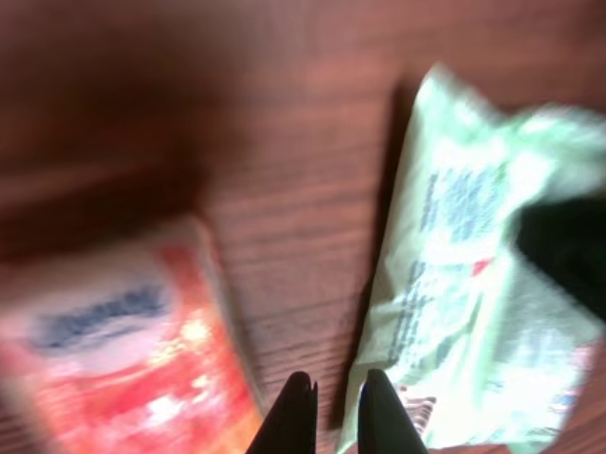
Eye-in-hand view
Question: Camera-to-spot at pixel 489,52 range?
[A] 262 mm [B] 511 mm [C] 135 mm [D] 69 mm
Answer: [C] 135 mm

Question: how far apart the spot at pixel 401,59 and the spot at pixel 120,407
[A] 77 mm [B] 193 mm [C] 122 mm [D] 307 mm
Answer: [C] 122 mm

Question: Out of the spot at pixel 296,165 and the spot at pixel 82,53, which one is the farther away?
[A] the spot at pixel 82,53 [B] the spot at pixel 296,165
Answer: [B] the spot at pixel 296,165

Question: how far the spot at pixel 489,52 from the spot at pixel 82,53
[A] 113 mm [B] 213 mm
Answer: [A] 113 mm

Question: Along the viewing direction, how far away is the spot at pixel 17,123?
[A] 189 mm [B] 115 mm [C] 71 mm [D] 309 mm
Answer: [B] 115 mm

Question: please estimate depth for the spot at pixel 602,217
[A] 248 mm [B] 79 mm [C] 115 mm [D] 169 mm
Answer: [C] 115 mm

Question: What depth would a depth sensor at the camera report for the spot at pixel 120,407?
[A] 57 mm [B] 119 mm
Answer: [B] 119 mm

